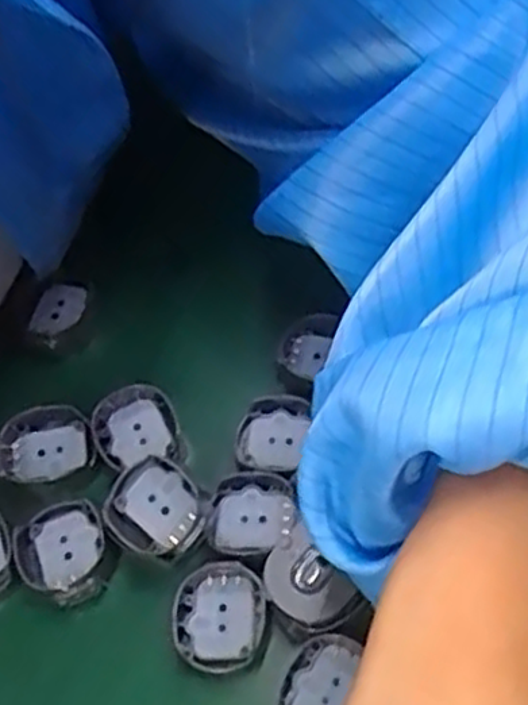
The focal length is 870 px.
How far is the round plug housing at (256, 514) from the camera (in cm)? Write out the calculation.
Endpoints: (208, 516), (294, 515)
True size ≈ 2.5 cm
Size in the image = sqrt((294 - 208)^2 + (516 - 515)^2) = 86 px
Distance = focal length * true size / size in the image = 870 * 2.5 / 86 = 25.3 cm
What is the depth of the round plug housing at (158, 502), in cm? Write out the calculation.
Endpoints: (154, 456), (154, 558)
True size ≈ 2.9 cm
Size in the image = 558 - 456 = 102 px
Distance = focal length * true size / size in the image = 870 * 2.9 / 102 = 24.7 cm
